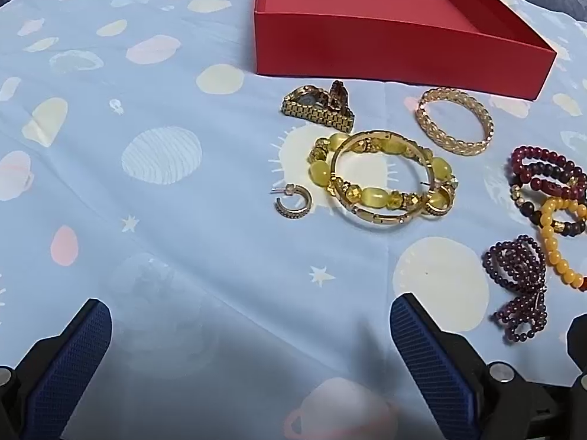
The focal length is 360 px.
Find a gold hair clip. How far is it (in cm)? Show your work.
Pixel: (307, 103)
Edges: (290, 91), (350, 109)
Size in pixels = sqrt((350 - 290)^2 + (109 - 91)^2) = 63 px
Actual size: about 3.8 cm
Distance from the camera = focal length * actual size / size in pixels = 360 * 3.8 / 63 = 21.7 cm
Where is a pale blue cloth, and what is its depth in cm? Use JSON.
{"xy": [252, 367], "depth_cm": 12.6}
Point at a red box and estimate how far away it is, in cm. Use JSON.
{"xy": [334, 20], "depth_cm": 20.7}
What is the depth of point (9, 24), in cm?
39.1
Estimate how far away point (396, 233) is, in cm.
16.3
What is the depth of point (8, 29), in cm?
37.7
